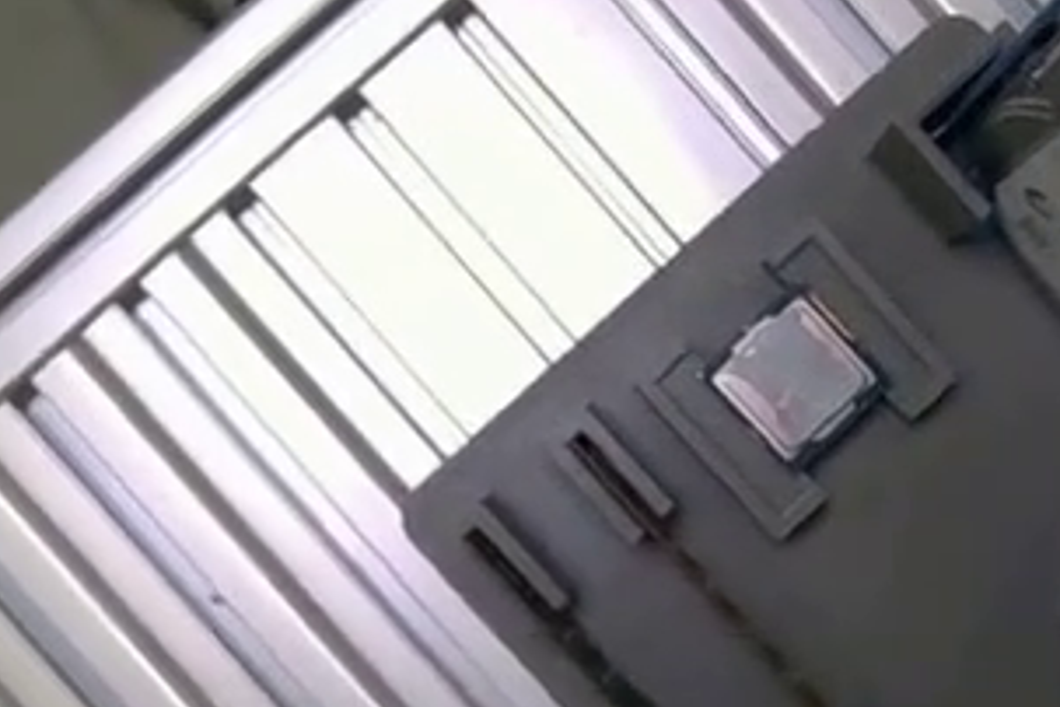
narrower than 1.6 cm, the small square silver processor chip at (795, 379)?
no
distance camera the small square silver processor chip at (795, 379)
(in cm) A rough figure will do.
Roughly 36 cm from the viewpoint.
